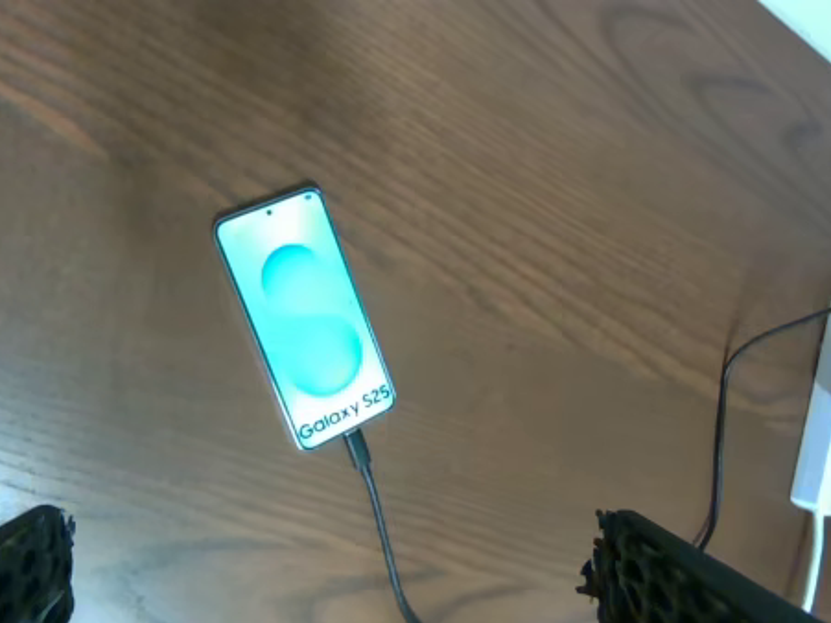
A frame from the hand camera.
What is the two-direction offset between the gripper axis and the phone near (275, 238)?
Shift 0.032 meters to the left and 0.032 meters down.
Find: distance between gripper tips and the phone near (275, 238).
My estimate: 0.269 meters.
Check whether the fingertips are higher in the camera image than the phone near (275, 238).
No.
